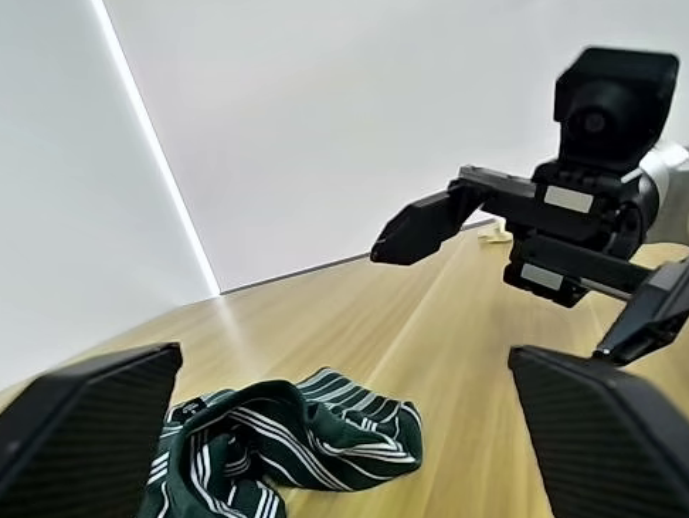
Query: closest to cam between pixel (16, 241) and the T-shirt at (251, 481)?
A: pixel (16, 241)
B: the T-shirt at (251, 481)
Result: B
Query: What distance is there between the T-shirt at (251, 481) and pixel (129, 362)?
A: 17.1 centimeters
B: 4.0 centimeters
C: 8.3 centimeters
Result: A
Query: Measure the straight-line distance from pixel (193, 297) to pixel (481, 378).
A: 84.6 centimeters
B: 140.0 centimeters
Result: A
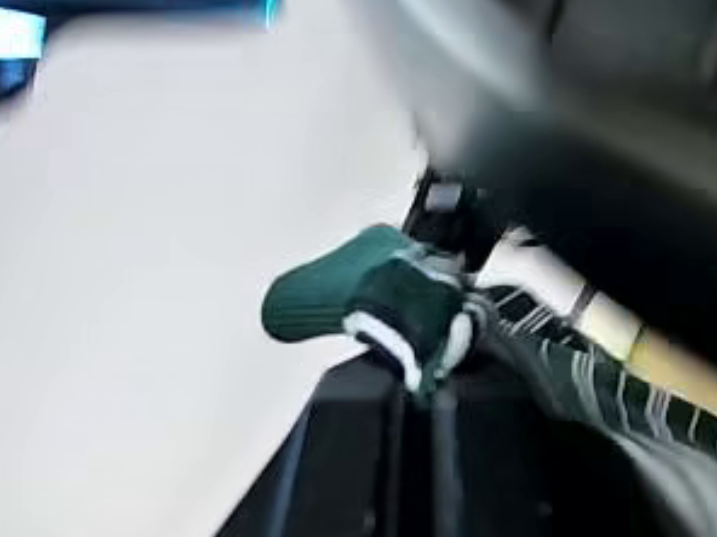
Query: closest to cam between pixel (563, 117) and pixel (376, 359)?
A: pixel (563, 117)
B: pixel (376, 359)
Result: B
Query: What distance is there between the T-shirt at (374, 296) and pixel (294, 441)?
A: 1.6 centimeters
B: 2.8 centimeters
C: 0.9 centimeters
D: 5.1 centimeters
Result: B
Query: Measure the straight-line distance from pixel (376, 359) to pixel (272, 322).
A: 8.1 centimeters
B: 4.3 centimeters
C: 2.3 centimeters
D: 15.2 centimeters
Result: B
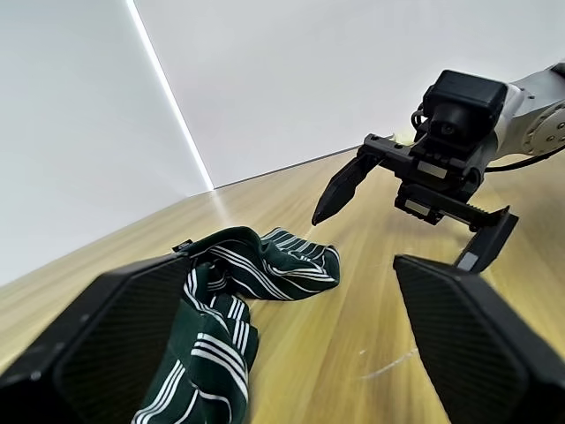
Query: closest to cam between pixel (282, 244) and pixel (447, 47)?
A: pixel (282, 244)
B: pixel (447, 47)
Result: A
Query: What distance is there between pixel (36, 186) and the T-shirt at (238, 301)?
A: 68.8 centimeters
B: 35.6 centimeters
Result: A
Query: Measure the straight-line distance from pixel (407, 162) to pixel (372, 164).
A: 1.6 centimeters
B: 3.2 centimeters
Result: B
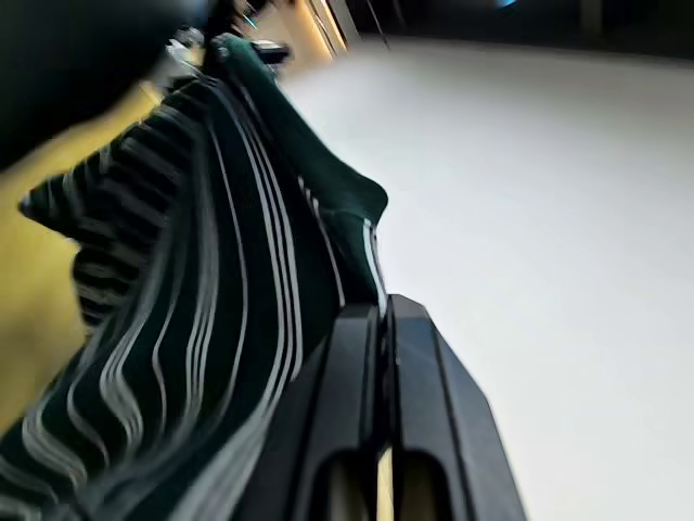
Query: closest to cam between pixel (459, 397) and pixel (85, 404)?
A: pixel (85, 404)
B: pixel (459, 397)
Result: B
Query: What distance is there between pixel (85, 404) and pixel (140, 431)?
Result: 2.8 centimeters
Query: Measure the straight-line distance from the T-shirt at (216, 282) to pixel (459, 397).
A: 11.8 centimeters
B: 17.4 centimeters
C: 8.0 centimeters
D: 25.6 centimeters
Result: A
